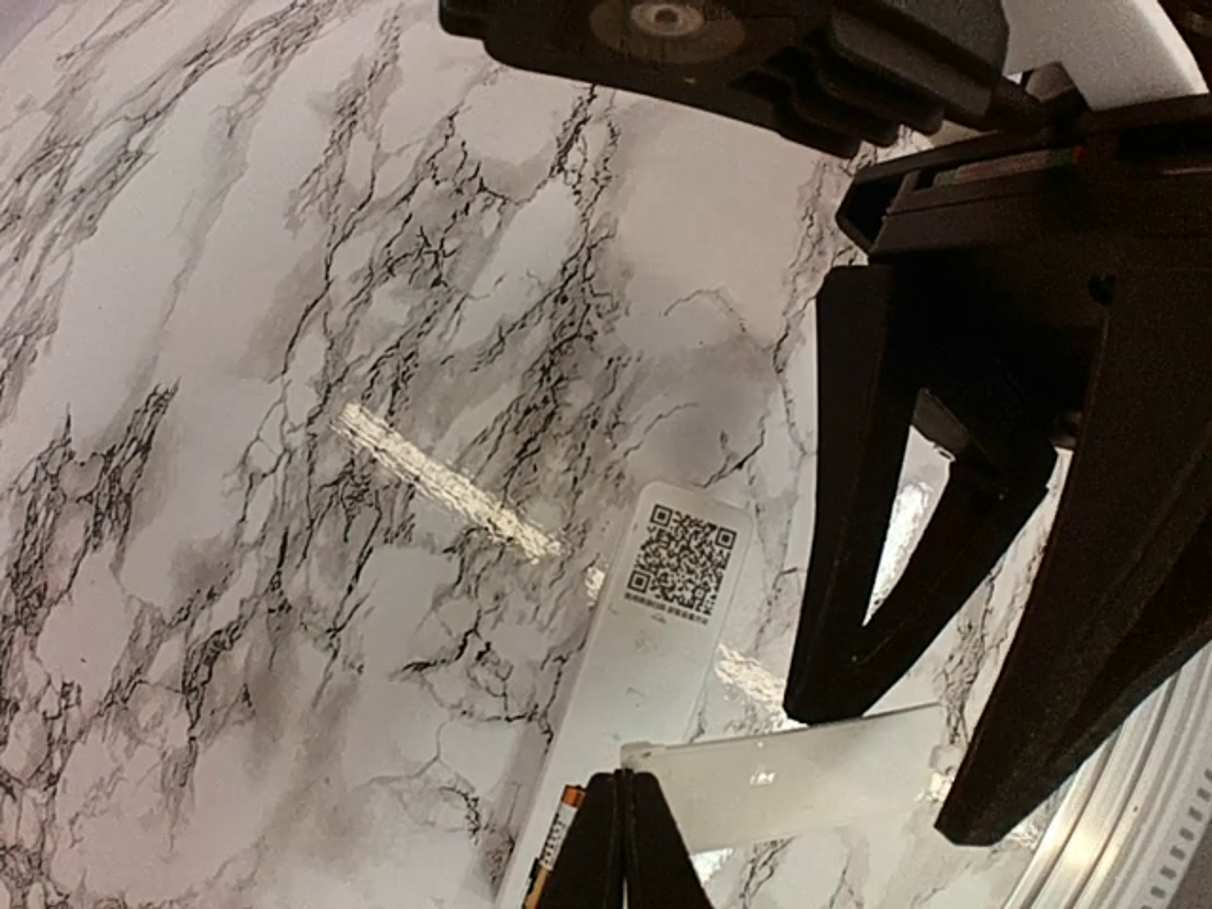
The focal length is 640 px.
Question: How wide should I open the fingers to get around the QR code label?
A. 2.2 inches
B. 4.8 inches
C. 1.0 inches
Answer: C

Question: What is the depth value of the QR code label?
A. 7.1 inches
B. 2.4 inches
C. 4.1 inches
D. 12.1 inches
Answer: A

